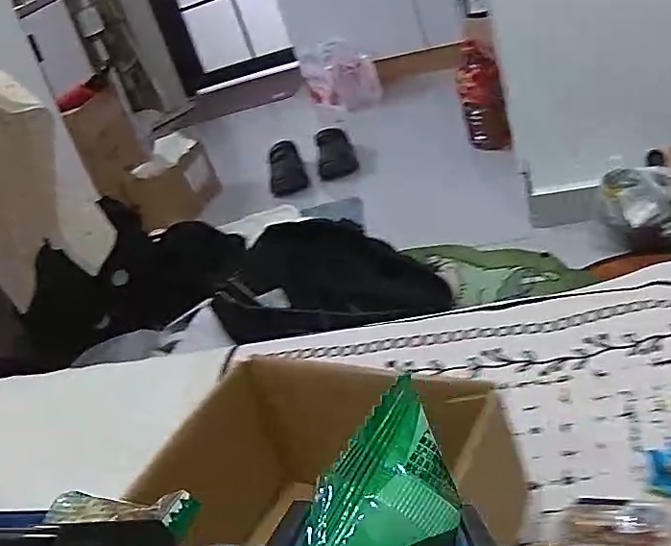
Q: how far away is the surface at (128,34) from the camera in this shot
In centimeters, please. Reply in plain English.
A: Around 312.3 cm.
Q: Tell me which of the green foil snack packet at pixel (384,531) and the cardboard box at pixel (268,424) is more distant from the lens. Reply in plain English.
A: The cardboard box, it's more distant.
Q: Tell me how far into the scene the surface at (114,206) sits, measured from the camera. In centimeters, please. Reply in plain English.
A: Somewhere near 157.2 cm.
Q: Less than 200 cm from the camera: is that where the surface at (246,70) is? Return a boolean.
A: False
